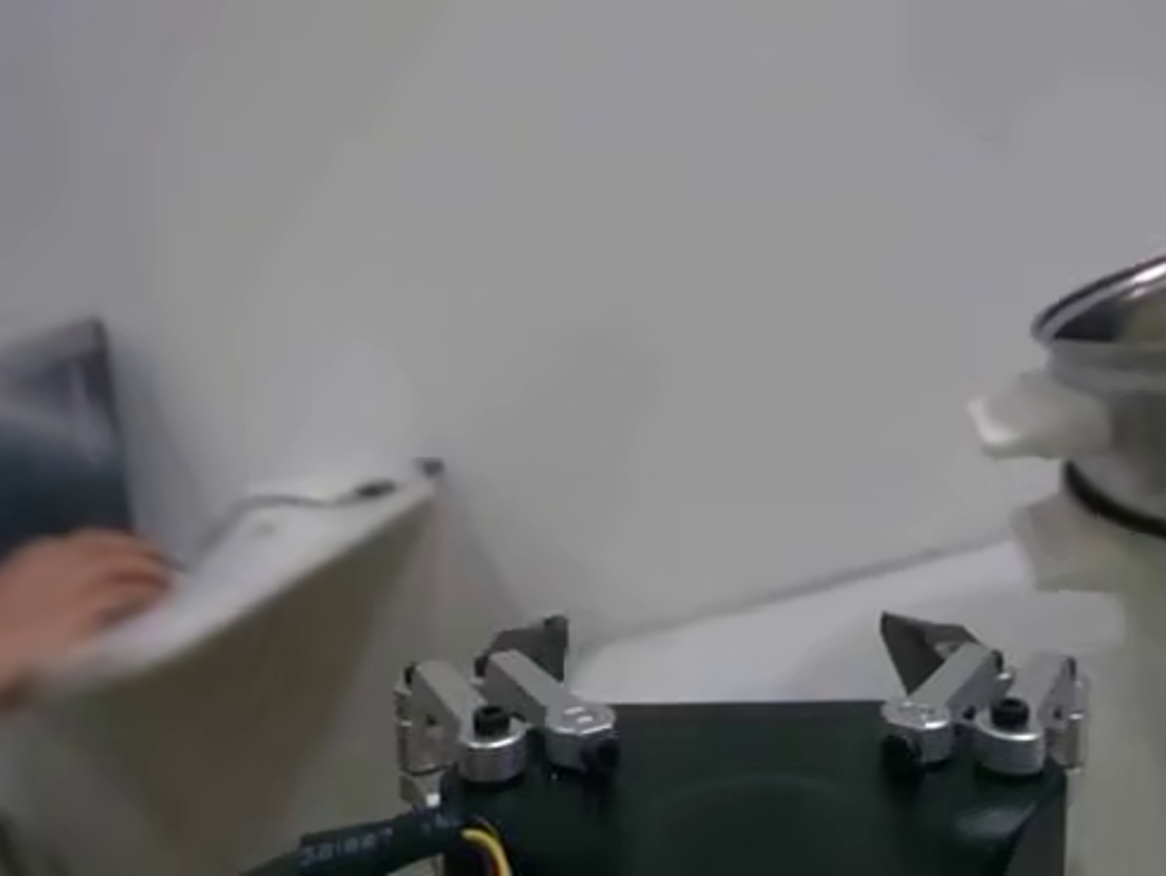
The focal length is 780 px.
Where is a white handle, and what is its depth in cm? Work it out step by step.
Location: (1045, 420)
Endpoints: (972, 415), (1107, 415)
Apparent span = 1107 − 972 = 135 px
Physical span ≈ 5.5 cm
Depth = focal length × physical span ÷ apparent span = 780 × 5.5 ÷ 135 = 31.8 cm
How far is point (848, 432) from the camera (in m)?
0.674
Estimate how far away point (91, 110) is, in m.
0.708
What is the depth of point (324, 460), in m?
0.759
